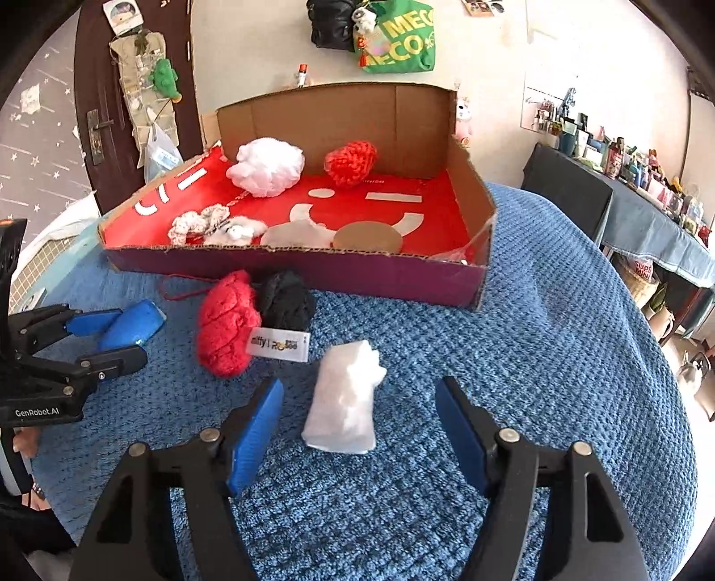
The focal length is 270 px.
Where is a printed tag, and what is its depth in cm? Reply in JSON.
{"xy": [274, 343], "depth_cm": 11.7}
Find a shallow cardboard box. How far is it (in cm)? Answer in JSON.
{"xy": [408, 119], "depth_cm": 28.7}
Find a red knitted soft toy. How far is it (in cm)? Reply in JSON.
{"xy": [348, 164], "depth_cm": 28.5}
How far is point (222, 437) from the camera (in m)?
0.07
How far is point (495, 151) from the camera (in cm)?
104.5
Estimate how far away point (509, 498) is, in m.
0.05
